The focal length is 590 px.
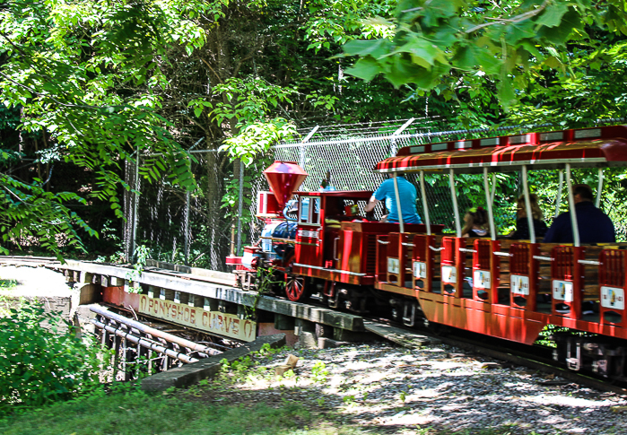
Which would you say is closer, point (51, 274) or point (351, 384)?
point (351, 384)

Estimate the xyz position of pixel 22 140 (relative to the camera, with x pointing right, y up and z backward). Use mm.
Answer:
(-12335, 3274, -25234)

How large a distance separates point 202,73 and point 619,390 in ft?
55.5

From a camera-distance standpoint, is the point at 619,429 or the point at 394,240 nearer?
the point at 619,429

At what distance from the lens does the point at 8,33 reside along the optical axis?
11875 mm

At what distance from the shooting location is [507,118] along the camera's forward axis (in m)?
10.3

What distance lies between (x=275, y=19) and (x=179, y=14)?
427 cm

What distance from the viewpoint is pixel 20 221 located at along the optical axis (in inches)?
263

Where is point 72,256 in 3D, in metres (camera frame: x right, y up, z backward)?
(-9.44, -1.54, -23.25)

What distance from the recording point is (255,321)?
1132 cm

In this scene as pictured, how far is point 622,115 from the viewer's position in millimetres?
8484

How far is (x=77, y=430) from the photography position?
16.3 feet

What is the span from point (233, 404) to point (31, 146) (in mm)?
23350

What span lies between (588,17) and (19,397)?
7.40 metres

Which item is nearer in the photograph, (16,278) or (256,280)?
(256,280)

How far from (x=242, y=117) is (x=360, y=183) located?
132 inches

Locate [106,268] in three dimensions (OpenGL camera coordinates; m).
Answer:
(-5.79, -1.43, -16.62)

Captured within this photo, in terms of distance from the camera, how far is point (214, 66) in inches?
714

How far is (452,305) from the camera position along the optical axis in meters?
7.86

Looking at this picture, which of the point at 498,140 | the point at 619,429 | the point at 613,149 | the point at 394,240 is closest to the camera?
the point at 619,429

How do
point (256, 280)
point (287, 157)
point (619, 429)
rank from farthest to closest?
1. point (287, 157)
2. point (256, 280)
3. point (619, 429)

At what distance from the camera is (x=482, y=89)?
10734mm

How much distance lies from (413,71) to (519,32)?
2.63 feet
